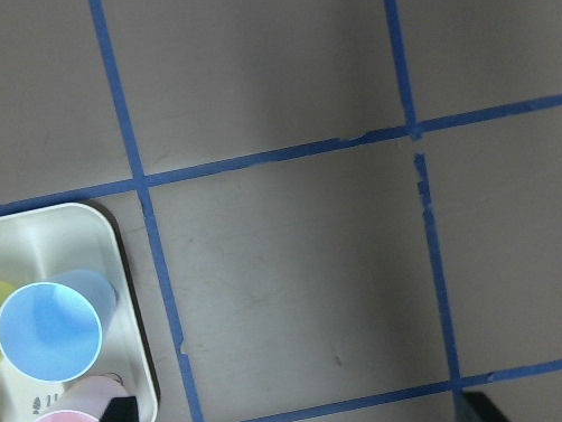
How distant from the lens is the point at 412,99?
0.450 metres

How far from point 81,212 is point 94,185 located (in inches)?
1.02

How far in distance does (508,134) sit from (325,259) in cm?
19.1

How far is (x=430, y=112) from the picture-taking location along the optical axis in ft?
1.486

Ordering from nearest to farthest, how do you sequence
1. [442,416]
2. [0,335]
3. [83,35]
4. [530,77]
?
[0,335]
[83,35]
[530,77]
[442,416]

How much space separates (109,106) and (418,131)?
0.265 m

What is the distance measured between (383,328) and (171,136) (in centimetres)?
25.5

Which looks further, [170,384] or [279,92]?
[170,384]

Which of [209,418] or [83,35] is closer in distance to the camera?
[83,35]

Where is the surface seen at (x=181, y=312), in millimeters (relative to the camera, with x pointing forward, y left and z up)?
(463, 89, -92)

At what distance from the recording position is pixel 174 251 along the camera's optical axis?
45.5 cm

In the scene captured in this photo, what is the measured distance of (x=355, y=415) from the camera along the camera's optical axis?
0.485 meters

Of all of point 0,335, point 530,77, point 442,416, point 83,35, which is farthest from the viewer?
point 442,416

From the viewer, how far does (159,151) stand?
0.443 metres

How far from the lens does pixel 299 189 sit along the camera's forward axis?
0.454 metres

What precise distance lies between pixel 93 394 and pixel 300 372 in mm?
182

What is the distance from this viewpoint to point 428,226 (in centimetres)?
46.6

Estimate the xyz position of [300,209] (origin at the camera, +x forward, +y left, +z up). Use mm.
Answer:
(457, -17, 1)

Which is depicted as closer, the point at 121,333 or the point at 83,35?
the point at 83,35

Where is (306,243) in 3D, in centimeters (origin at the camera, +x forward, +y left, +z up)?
(46.1, -2.2, -2.9)

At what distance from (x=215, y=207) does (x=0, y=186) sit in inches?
7.35

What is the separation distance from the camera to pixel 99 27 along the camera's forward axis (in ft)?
1.397

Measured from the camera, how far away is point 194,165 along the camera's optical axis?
1.464ft
